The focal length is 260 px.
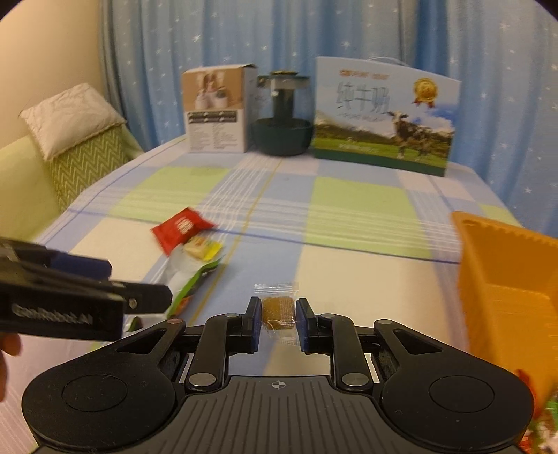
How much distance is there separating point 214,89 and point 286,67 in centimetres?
35.3

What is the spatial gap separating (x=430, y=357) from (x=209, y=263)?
0.215 meters

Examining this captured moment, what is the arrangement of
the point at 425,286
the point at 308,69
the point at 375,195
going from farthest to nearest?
the point at 308,69 → the point at 375,195 → the point at 425,286

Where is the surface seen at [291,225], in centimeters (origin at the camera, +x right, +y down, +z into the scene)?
(1.6, -1.9, 30.6)

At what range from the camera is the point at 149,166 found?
1.577ft

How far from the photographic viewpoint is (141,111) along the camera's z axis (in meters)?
1.096

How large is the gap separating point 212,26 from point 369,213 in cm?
88.8

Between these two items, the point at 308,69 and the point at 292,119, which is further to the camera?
the point at 308,69

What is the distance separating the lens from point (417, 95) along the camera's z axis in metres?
0.366

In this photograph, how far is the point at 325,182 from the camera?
39.7 centimetres

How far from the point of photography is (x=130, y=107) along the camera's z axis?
1094 mm

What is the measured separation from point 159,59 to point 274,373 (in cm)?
126.7

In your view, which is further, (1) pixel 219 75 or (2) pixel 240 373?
(1) pixel 219 75

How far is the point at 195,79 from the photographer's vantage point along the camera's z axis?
17.07 inches

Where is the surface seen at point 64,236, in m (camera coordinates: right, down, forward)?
(-0.321, -0.008, 0.298)

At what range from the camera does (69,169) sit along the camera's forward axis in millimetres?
811

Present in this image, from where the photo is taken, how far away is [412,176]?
432 mm

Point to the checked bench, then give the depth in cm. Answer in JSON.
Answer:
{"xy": [349, 265], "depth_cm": 25.2}

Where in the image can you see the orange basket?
(506, 279)
